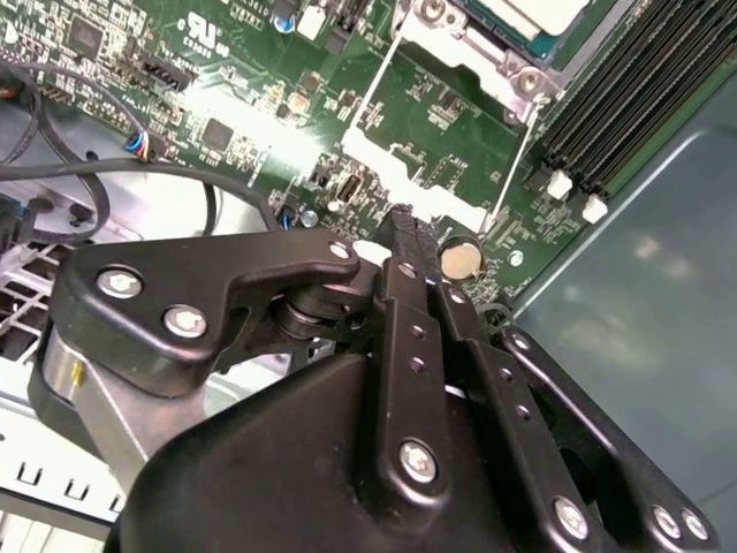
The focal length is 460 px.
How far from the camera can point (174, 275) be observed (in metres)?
0.08

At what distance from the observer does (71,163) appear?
0.619 feet

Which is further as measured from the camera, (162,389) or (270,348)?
(270,348)

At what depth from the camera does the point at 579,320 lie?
19.2cm

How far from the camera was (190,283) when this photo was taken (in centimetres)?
7.8

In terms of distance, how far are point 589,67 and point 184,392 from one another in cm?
18.4

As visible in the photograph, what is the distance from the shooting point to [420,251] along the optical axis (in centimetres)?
14.6

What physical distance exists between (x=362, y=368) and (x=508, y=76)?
14.0 centimetres

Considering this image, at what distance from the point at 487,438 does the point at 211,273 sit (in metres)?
0.06

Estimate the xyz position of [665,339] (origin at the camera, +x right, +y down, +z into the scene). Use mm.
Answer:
(102, 22, 155)

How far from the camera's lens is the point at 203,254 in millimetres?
87

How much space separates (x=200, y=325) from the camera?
0.07 metres

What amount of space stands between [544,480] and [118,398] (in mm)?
65

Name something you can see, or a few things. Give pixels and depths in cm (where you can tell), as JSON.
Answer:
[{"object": "round silver coin battery", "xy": [460, 259], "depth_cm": 21.7}, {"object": "cpu", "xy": [532, 13]}, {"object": "open window", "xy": [403, 173]}]

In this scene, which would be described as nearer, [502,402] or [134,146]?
[502,402]

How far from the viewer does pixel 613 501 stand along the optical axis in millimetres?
88

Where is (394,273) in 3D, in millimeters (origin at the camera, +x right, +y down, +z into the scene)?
(7, 0, 118)

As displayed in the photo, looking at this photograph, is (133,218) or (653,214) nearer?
(653,214)
